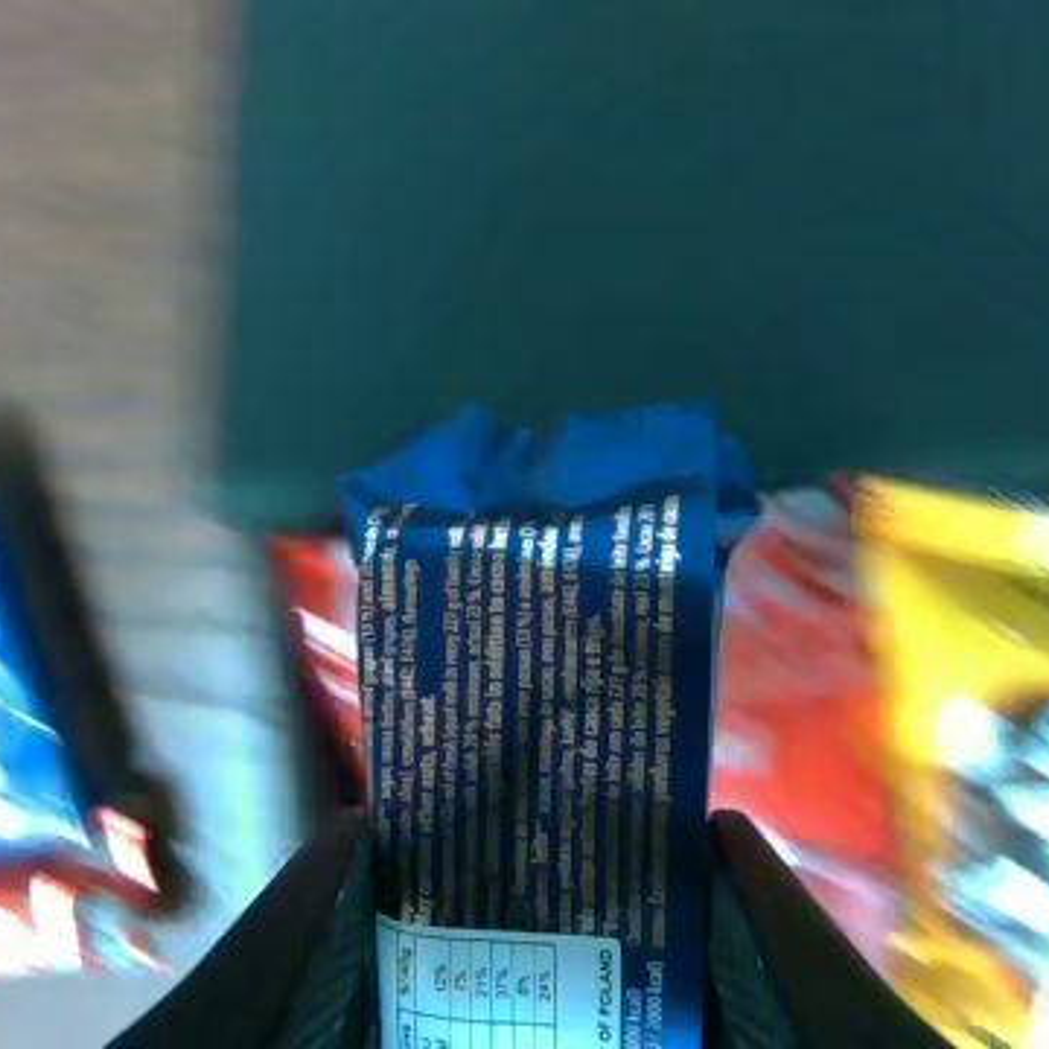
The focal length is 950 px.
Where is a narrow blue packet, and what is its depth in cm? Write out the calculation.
Location: (543, 540)
Edge pixels: (369, 731), (709, 726)
Size in pixels = sqrt((709 - 369)^2 + (731 - 726)^2) = 340 px
Physical size: about 3.0 cm
Depth = focal length * physical size / size in pixels = 950 * 3.0 / 340 = 8.4 cm
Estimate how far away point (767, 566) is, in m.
0.149
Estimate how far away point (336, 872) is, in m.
0.078
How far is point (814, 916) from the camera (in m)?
0.070
